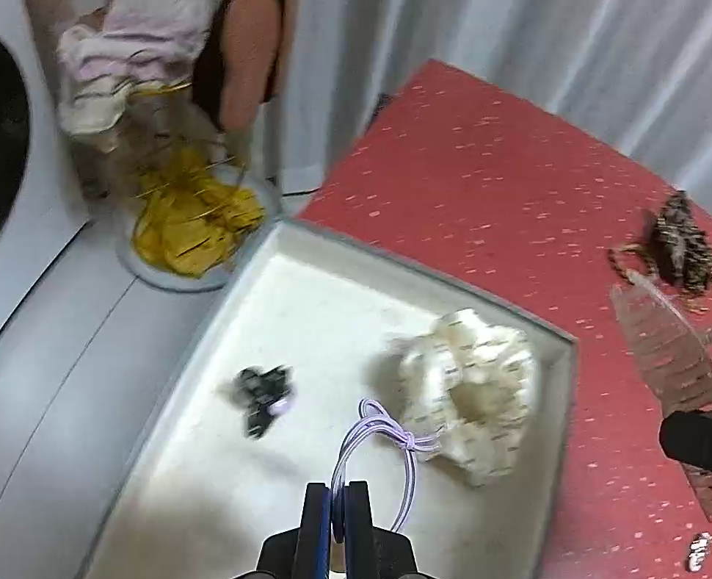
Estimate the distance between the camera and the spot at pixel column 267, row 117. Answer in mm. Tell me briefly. Approximately 974 mm.
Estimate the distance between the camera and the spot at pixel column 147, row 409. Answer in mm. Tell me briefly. Approximately 774 mm.
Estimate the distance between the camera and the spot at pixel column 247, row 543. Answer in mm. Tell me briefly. Approximately 199 mm.
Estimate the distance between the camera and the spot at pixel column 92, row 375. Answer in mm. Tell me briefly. Approximately 791 mm.
